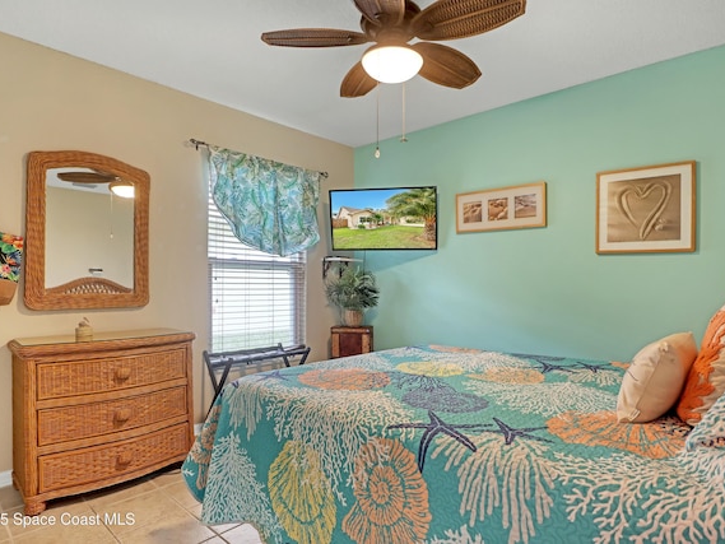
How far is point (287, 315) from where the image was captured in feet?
13.3

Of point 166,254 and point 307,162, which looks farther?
point 307,162

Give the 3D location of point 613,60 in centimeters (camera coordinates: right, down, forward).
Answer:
(160, -135, 275)

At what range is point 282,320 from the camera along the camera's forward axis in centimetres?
399

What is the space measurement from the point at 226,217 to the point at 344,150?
163 cm

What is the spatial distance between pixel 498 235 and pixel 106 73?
120 inches

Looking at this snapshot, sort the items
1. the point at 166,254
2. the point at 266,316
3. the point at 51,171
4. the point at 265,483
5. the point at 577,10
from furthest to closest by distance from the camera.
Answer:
the point at 266,316 → the point at 166,254 → the point at 51,171 → the point at 577,10 → the point at 265,483

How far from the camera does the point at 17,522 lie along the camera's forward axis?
2153 millimetres

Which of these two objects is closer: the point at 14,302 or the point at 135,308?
the point at 14,302

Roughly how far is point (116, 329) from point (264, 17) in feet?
7.02

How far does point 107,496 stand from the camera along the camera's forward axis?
246 centimetres

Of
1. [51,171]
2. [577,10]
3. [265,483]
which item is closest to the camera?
[265,483]

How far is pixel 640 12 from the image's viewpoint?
2239 mm

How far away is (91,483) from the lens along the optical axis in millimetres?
2378

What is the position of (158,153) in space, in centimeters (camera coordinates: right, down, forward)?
(-147, -85, 316)

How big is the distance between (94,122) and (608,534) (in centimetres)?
334

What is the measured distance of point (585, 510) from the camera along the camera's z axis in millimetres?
1018

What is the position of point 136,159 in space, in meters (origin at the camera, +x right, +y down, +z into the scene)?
(-1.56, -0.78, 3.04)

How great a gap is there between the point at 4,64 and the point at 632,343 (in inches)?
165

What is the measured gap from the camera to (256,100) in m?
3.40

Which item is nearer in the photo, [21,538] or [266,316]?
[21,538]

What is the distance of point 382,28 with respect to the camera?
1.93 m

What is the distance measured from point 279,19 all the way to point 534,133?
6.72 ft
